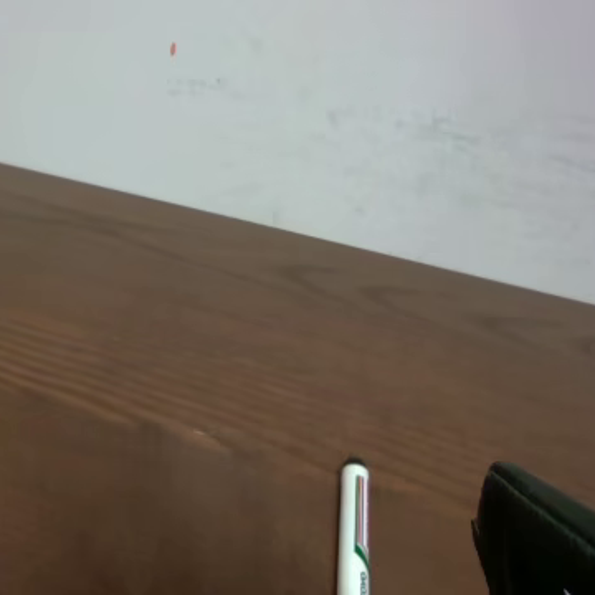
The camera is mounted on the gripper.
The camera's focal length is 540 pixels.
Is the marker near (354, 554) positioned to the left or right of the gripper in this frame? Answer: Right
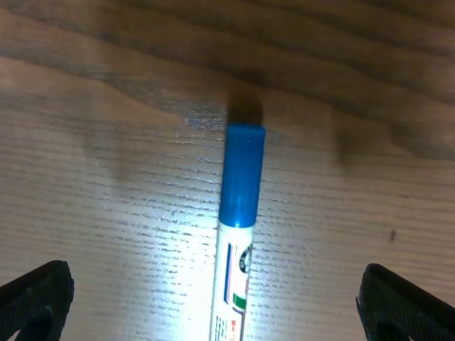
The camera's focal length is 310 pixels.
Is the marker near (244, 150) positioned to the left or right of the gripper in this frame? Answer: Right
